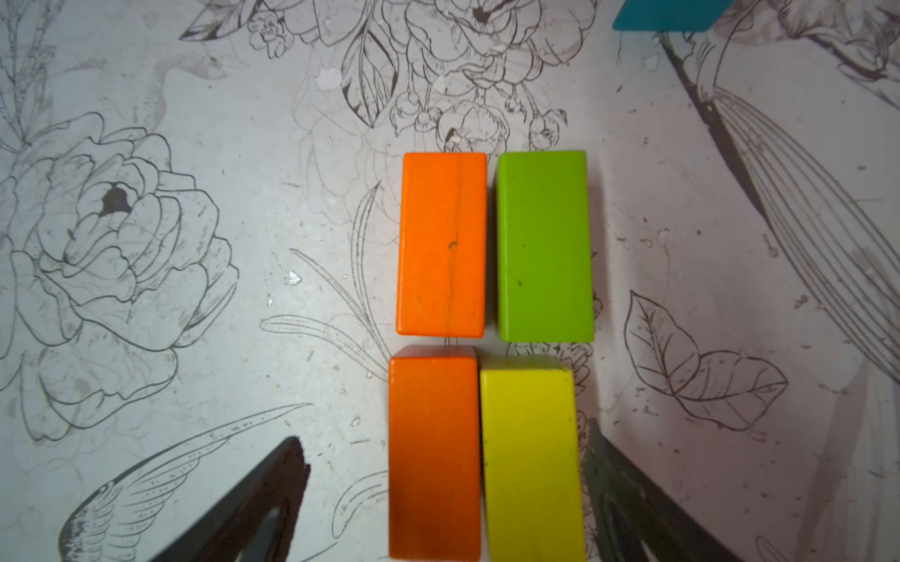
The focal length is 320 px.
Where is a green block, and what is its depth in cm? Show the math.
Pixel: (542, 180)
Endpoints: (498, 248), (590, 246)
Size in the image = √((590 − 498)² + (248 − 246)²) = 92 px
Real size ≈ 3.0 cm
Distance = focal length × real size ÷ size in the image = 320 × 3.0 ÷ 92 = 10.4 cm
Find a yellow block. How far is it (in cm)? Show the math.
Pixel: (529, 430)
Endpoints: (484, 463), (578, 457)
Size in the image = √((578 − 484)² + (463 − 457)²) = 94 px
Real size ≈ 2.9 cm
Distance = focal length × real size ÷ size in the image = 320 × 2.9 ÷ 94 = 9.9 cm
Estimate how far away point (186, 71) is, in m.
0.154
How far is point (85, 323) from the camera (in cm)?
14.7
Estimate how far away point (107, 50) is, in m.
0.158
